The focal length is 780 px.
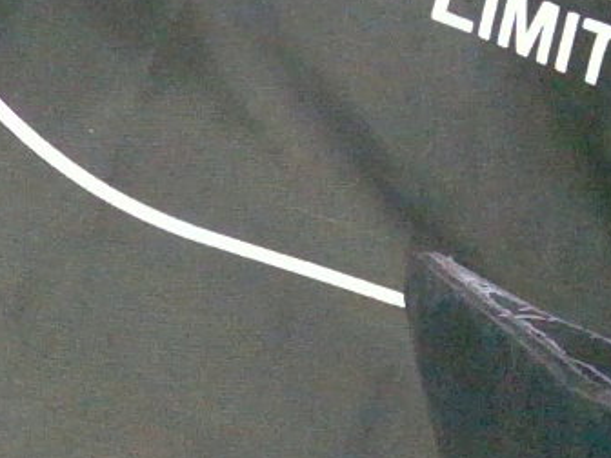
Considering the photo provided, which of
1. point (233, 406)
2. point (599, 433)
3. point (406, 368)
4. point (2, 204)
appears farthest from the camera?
point (406, 368)

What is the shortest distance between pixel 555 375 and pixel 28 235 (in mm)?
163

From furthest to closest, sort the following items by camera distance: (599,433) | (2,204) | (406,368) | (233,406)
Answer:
(406,368) > (233,406) > (2,204) > (599,433)

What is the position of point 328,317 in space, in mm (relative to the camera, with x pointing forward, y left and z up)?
(257, -6, -28)

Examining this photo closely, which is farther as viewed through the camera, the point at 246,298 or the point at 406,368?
the point at 406,368

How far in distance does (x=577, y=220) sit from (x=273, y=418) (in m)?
0.13

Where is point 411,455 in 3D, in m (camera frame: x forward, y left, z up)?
(0.271, -0.034, -0.074)

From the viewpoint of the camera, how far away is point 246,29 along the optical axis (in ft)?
0.79

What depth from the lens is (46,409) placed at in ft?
0.73

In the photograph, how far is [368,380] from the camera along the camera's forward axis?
26.3 centimetres

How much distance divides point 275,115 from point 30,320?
0.319ft

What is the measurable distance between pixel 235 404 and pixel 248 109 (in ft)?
0.30

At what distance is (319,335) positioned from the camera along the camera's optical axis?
10.06 inches

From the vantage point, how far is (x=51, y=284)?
220 mm

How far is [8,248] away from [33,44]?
59mm

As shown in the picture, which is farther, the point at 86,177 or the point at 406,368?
the point at 406,368

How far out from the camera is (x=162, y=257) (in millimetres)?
233

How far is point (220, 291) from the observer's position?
241 millimetres

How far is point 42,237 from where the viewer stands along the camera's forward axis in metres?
0.22

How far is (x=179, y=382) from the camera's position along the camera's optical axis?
237 millimetres

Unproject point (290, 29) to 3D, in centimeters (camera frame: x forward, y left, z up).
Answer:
(24.6, 0.6, 6.3)

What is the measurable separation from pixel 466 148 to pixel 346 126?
0.148ft

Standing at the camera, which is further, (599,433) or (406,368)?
(406,368)
